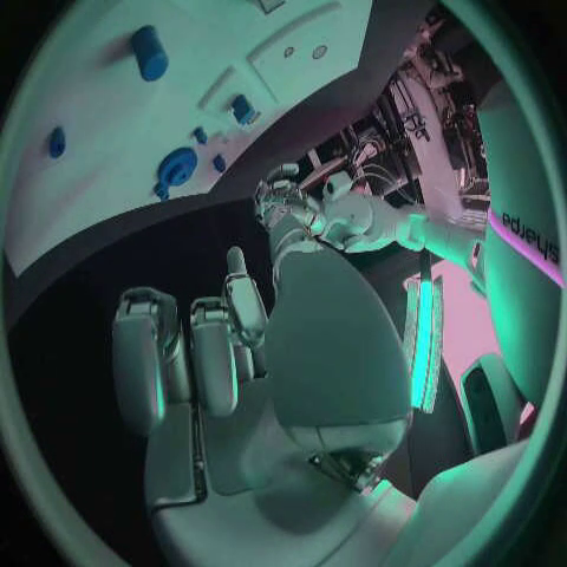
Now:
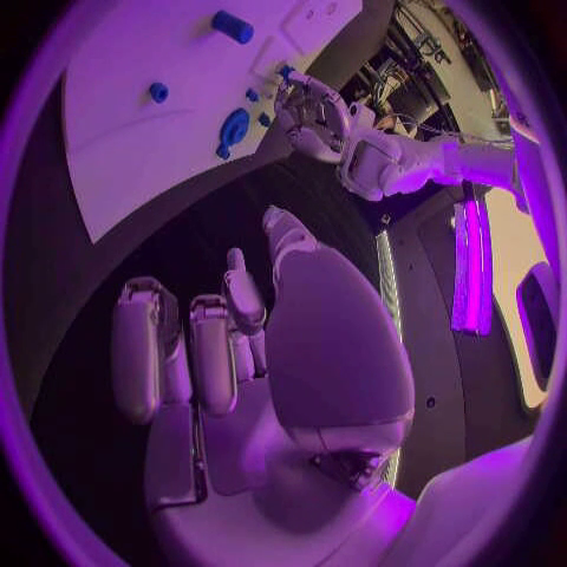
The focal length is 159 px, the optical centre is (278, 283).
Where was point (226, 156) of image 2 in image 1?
[165, 196]
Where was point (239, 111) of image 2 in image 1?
[183, 151]
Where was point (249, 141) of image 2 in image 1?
[200, 181]
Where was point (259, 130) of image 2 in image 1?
[212, 173]
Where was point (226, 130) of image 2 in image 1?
[165, 169]
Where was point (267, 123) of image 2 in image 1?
[222, 167]
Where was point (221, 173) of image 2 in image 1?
[165, 207]
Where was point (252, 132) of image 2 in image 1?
[202, 174]
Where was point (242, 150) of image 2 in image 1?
[191, 189]
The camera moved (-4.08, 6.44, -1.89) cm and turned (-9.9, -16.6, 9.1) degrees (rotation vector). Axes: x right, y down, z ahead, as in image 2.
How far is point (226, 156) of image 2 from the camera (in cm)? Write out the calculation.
Same point in image 1: (165, 196)
Lens distortion: too large to triangulate
Depth by eye ≈ 24.2 cm
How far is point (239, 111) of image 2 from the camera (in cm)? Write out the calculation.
Same point in image 1: (183, 151)
Lens distortion: too large to triangulate
Depth by eye ≈ 19.0 cm
